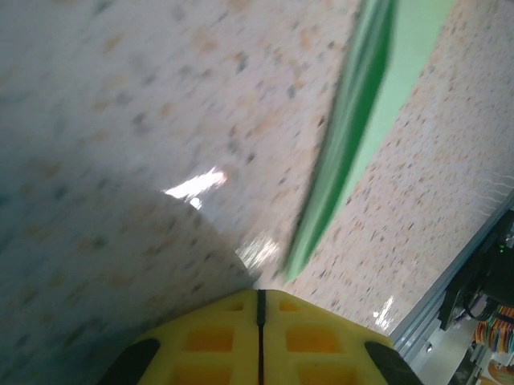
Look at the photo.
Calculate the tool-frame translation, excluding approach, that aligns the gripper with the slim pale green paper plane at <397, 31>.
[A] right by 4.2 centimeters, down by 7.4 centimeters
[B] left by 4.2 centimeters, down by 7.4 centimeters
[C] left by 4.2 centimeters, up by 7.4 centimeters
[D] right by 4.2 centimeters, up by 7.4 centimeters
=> [D] right by 4.2 centimeters, up by 7.4 centimeters
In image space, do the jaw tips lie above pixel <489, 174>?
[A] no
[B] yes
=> [A] no
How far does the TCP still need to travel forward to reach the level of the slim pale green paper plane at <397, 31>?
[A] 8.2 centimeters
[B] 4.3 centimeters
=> [B] 4.3 centimeters
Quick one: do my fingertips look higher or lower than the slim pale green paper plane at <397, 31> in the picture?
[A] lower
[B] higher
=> [A] lower
